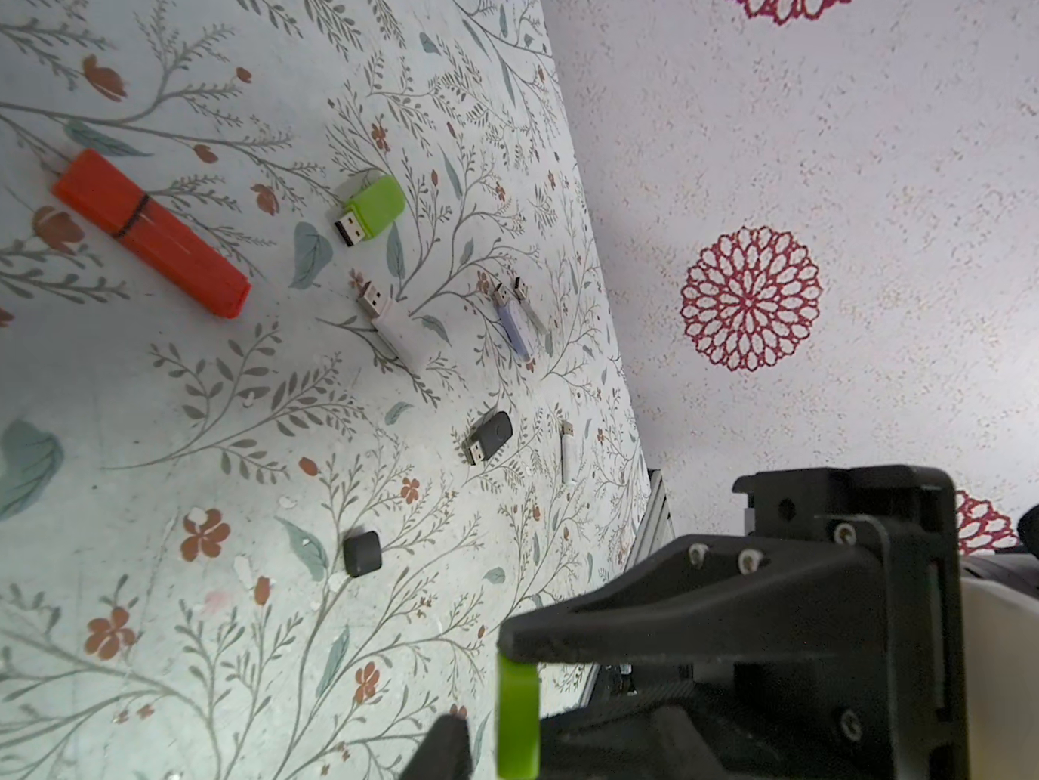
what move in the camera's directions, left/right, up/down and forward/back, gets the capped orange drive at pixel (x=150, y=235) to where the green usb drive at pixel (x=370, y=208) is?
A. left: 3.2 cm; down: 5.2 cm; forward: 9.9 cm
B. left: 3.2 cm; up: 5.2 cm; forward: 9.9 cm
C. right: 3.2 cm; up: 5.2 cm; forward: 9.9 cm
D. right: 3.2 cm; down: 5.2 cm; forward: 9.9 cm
C

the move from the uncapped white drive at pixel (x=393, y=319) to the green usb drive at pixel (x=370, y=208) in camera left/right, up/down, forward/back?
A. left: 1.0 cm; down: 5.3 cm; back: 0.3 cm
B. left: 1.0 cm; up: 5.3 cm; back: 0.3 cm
B

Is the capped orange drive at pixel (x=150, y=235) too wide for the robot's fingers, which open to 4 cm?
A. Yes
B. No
B

